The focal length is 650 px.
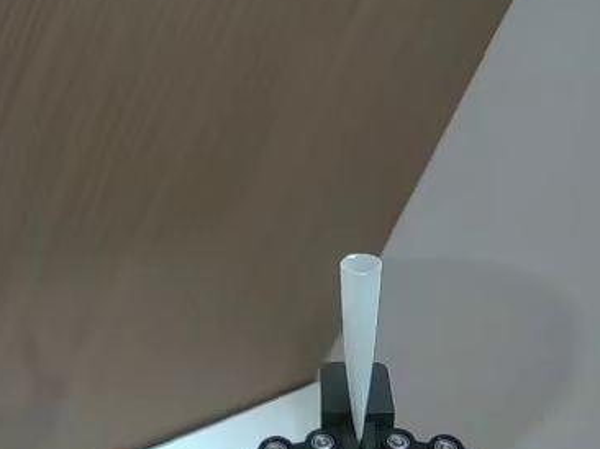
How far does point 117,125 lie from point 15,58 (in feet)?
0.217

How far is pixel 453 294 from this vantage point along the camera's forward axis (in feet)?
1.942

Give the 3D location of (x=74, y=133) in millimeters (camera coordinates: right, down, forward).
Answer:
(-107, -43, 313)

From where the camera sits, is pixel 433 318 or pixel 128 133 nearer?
pixel 128 133

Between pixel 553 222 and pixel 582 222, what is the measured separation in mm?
24

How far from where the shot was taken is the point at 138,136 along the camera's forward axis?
343mm

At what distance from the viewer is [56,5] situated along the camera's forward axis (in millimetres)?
270

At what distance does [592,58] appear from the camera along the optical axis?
1.654 ft

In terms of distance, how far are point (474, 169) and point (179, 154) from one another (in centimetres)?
30.3

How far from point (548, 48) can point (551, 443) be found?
333 millimetres

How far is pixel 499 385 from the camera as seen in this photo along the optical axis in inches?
22.26

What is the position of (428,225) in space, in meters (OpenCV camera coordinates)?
(0.122, 0.001, 0.606)

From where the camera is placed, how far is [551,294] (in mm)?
531

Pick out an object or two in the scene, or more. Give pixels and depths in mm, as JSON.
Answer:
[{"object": "straw", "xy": [361, 312], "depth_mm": 154}]

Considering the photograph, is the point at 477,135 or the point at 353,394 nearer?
the point at 353,394

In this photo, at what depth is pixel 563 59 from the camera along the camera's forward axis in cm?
52.0

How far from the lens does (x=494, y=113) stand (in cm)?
56.1

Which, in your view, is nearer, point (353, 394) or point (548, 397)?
point (353, 394)
